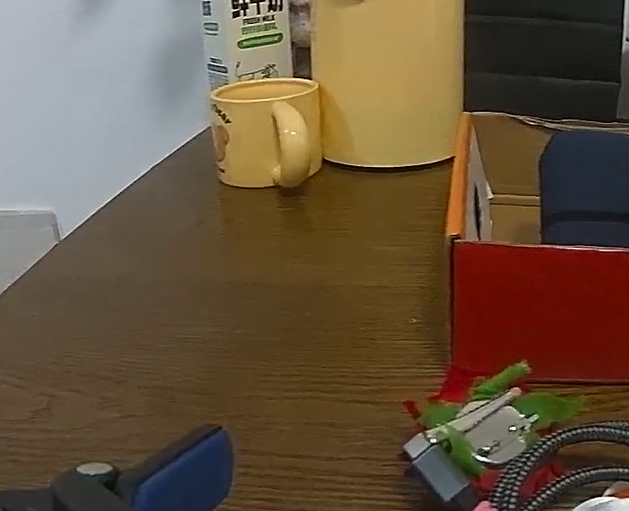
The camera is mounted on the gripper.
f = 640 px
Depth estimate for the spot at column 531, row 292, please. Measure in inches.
about 10 in

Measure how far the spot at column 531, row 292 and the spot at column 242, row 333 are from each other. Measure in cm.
about 16 cm

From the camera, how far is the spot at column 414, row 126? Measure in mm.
about 537 mm

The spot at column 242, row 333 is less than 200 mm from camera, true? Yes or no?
no

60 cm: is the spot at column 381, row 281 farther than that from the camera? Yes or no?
no

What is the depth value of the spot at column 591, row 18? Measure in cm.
about 57 cm

